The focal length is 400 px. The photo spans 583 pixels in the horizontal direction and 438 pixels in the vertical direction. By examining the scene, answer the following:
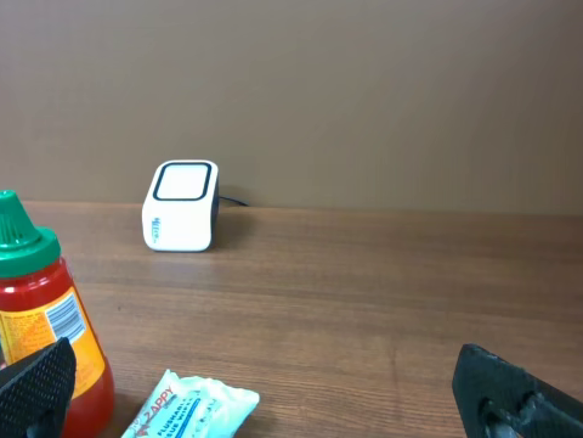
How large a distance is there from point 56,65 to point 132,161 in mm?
177

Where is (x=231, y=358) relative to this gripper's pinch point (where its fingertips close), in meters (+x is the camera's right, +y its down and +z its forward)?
(-0.047, 0.088, 0.250)

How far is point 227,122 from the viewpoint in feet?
1.925

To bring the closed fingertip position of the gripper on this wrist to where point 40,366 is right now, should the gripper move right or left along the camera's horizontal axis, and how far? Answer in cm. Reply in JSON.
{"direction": "left", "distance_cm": 4.5}

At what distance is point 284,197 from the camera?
2.079 ft

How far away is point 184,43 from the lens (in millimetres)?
541

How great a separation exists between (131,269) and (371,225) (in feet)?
1.102

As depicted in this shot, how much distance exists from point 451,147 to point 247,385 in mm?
447

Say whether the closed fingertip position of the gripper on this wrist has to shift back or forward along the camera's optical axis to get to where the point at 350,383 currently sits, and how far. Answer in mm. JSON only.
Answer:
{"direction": "forward", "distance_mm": 228}

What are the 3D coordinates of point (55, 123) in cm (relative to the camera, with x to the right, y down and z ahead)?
(-37.7, -15.2, 60.0)

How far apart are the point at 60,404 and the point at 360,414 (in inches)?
10.15

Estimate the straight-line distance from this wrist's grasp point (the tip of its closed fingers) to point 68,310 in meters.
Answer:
0.189

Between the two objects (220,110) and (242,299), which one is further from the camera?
(220,110)

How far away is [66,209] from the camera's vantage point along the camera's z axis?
2.043 feet

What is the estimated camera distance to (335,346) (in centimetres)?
36.1

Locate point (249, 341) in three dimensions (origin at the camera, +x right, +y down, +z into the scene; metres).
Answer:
(-0.039, 0.113, 0.364)

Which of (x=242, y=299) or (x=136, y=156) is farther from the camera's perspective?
(x=136, y=156)

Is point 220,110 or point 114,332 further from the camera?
point 220,110

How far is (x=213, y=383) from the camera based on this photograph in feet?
0.914

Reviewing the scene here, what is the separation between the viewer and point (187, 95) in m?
0.573

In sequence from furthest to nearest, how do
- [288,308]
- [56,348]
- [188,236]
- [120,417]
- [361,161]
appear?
[361,161], [188,236], [288,308], [120,417], [56,348]

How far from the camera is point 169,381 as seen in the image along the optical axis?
0.920ft

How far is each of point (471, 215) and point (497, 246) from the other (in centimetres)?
9.5

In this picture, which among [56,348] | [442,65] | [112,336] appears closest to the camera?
[56,348]

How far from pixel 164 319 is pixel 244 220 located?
235 millimetres

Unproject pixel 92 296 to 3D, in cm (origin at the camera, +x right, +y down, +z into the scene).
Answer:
(-21.9, 8.5, 42.0)

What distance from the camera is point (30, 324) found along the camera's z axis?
0.217m
